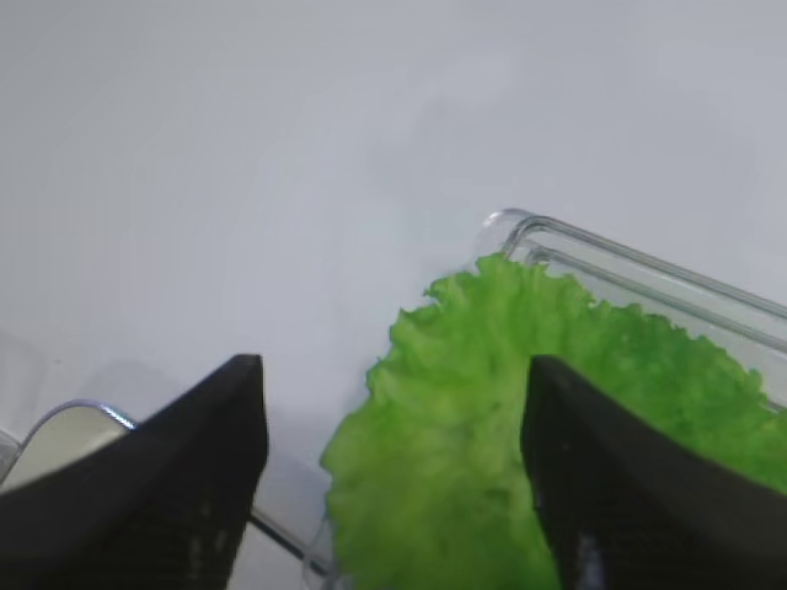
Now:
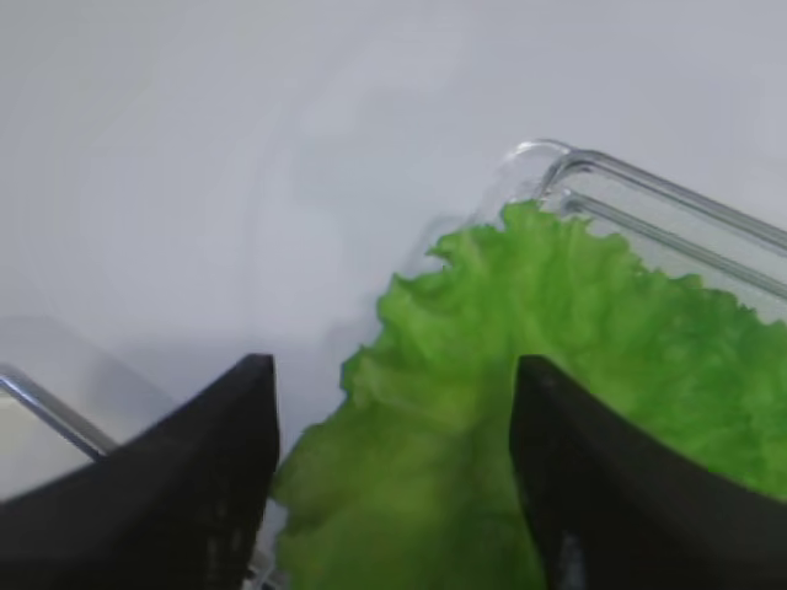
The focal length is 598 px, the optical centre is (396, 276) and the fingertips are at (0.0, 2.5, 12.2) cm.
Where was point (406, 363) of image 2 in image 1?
[411, 371]
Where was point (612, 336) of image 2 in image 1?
[572, 351]
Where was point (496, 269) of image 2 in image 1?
[475, 303]
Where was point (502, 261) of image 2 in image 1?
[479, 297]
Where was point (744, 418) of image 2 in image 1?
[677, 411]
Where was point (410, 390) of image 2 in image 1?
[414, 391]
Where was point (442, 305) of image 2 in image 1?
[435, 330]
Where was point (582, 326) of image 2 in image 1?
[546, 344]
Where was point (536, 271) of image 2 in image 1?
[507, 303]
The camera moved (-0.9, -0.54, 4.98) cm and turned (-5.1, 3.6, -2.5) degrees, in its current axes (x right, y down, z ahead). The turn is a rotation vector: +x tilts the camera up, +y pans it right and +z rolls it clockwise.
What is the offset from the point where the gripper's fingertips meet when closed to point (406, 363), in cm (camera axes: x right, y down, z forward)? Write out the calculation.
Same point in image 1: (411, 371)
Lens distortion: small
With the camera's turn undone = (411, 371) rotated by (5.1, -3.6, 2.5) degrees = (370, 317)
Parallax in y = 317 - 363 = -46 px
Pixels from centre = 317 - 276 = 41 px
Depth = (focal length · move down - pixels from centre · move ahead) / parallax = (598 · (-0.54) - 41 · 4.98) / (-46) = (-322.92 - 204.18) / (-46) = -527.1 / (-46) = 11.5 cm
Right of the camera = (x - centre x) · depth / focal length = (406 - 396) · 11.5 / 598 = 0.2 cm
Down from the camera = (y - centre y) · depth / focal length = (363 - 276) · 11.5 / 598 = 1.7 cm
Offset = (right, down, depth) - fingertips = (0.2, 1.7, 11.5) - (0.0, 2.5, 12.2) = (0.2, -0.8, -0.7) cm
Is that point where the fingertips would close? maybe
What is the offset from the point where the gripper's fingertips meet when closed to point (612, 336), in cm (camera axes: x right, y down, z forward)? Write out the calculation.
Same point in image 1: (572, 351)
Lens distortion: small
With the camera's turn undone = (572, 351) rotated by (5.1, -3.6, 2.5) degrees = (528, 303)
Parallax in x = 528 - 612 = -84 px
Pixels from centre = 528 - 396 = 132 px
Depth = (focal length · move right - pixels from centre · move ahead) / parallax = (598 · (-0.9) - 132 · 4.98) / (-84) = (-538.2 - 657.36) / (-84) = -1195.56 / (-84) = 14.2 cm
Right of the camera = (x - centre x) · depth / focal length = (612 - 396) · 14.2 / 598 = 5.1 cm
Down from the camera = (y - centre y) · depth / focal length = (336 - 276) · 14.2 / 598 = 1.4 cm
Offset = (right, down, depth) - fingertips = (5.1, 1.4, 14.2) - (0.0, 2.5, 12.2) = (5.1, -1.1, 2.0) cm
Is that point where the fingertips would close? no
